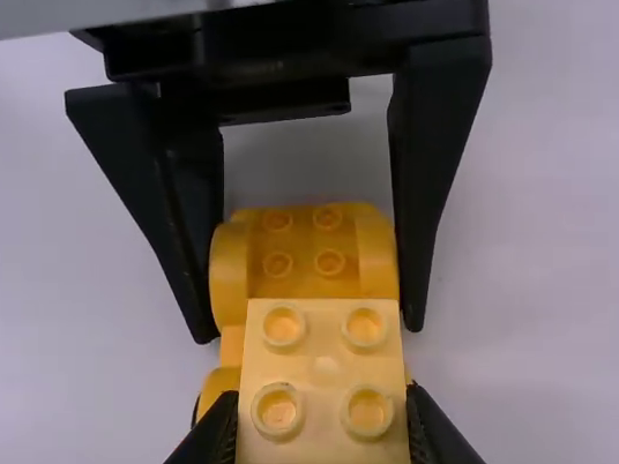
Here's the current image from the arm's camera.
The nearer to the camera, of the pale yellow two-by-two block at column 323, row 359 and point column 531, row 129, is the pale yellow two-by-two block at column 323, row 359.
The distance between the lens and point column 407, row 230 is 5 inches.
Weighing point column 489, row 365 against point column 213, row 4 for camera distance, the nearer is point column 213, row 4.
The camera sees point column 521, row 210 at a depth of 7 inches.
